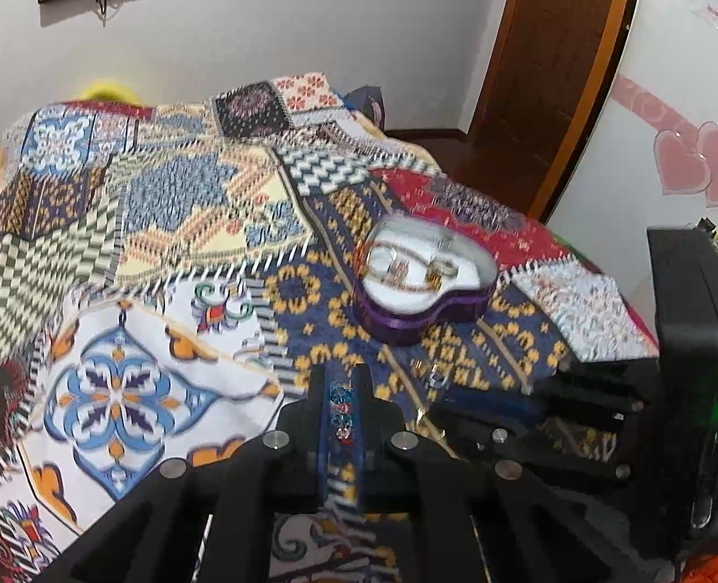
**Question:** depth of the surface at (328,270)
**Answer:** Approximately 25.3 cm.

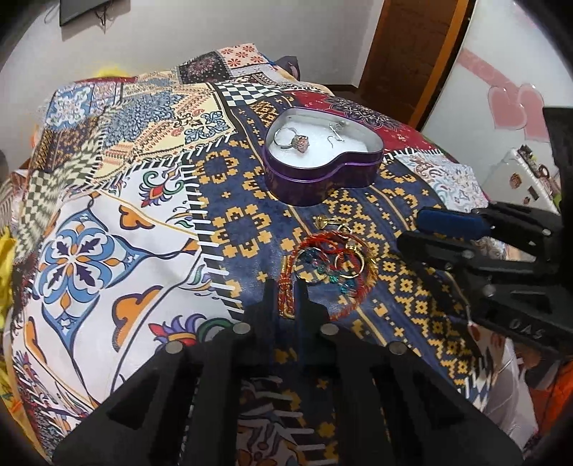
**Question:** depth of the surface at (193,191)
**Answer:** Approximately 16.4 cm.

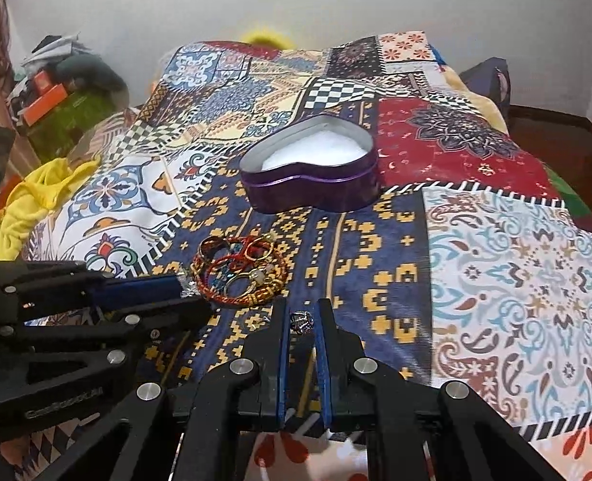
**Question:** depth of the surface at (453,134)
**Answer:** Approximately 22.9 cm.

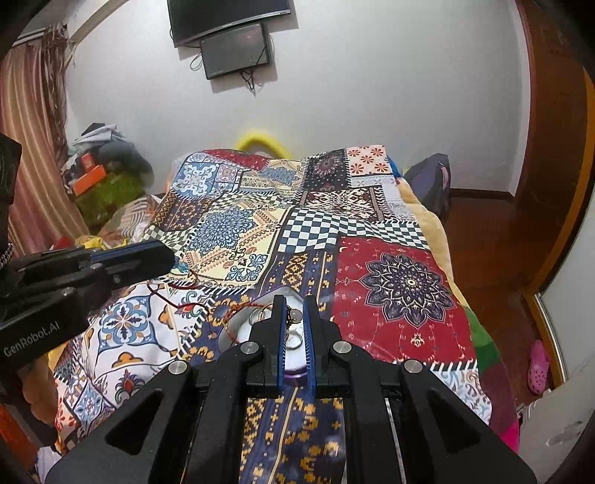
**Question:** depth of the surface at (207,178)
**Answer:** Approximately 63.8 cm.

